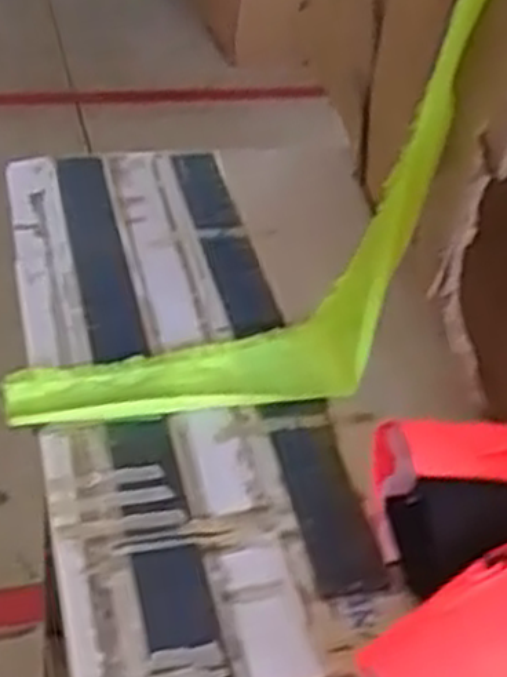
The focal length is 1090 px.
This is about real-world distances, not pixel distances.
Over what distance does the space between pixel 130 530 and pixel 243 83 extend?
207.5 centimetres

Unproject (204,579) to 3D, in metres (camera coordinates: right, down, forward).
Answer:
(-0.025, 0.126, 0.581)

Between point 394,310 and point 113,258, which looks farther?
point 113,258

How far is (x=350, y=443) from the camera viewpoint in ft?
2.185

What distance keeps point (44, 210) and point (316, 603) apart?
39.0cm

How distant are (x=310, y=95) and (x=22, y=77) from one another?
2.223 ft

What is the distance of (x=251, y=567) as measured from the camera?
589mm

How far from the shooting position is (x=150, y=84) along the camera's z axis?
8.474 ft

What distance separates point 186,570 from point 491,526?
160mm

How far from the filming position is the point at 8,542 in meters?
1.561

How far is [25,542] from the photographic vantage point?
5.103ft

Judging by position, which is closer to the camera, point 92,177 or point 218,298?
point 218,298

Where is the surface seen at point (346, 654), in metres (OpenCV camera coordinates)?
(0.046, 0.156, 0.552)

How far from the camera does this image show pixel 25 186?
2.748ft

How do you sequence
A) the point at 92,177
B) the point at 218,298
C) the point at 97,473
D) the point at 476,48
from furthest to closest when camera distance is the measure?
1. the point at 92,177
2. the point at 218,298
3. the point at 97,473
4. the point at 476,48

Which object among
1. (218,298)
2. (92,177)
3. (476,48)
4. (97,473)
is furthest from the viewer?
(92,177)

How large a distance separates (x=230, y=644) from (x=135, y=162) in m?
0.441

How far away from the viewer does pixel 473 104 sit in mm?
543

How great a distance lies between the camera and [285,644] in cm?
55.3

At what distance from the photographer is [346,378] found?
0.699m

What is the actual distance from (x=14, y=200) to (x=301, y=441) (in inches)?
12.58

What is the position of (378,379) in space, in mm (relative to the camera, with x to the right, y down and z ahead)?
(79, 26, 690)

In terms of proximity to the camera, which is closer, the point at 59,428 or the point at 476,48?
the point at 476,48
